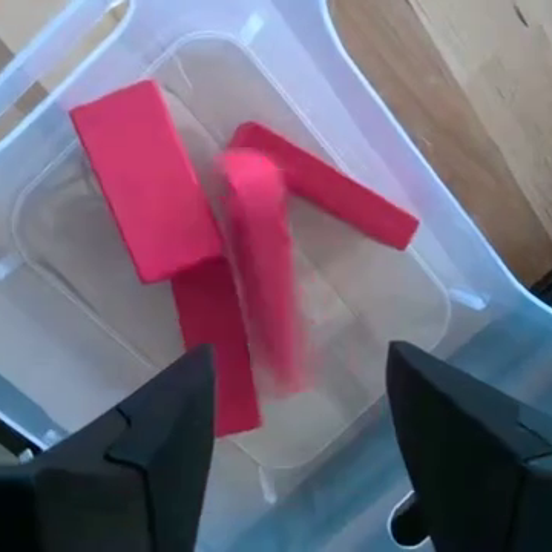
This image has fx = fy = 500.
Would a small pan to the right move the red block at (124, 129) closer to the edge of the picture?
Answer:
Yes
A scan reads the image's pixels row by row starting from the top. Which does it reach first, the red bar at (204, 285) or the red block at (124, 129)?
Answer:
The red block
